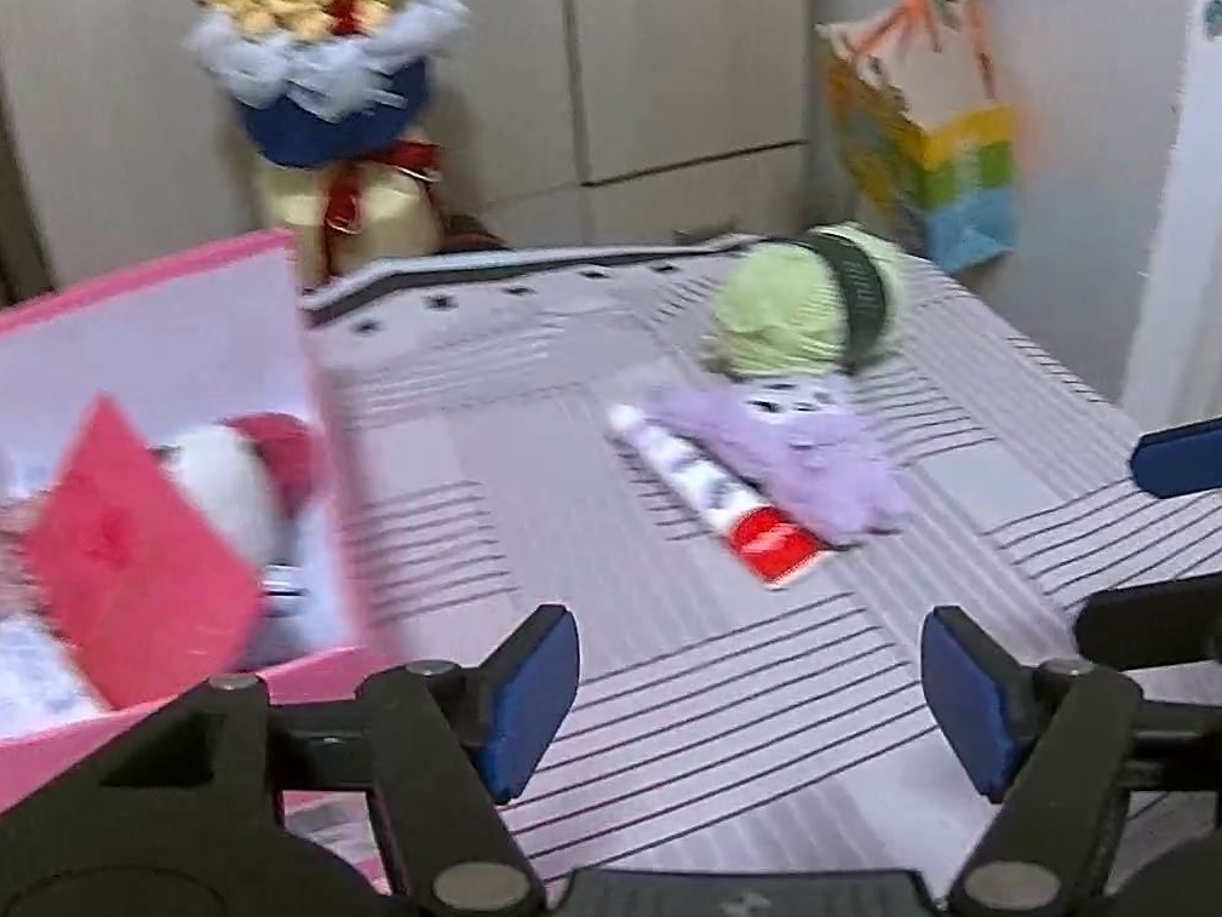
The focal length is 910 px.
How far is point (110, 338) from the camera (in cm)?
37.8
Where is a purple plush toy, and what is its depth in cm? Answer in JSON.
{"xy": [793, 439], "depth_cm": 40.4}
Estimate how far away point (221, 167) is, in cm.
91.6
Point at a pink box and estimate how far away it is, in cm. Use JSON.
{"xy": [201, 334], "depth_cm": 40.3}
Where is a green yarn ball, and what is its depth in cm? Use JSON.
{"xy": [774, 313], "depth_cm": 44.9}
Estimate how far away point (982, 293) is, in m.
1.031
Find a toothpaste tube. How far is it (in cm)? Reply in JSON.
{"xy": [774, 548], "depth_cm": 38.6}
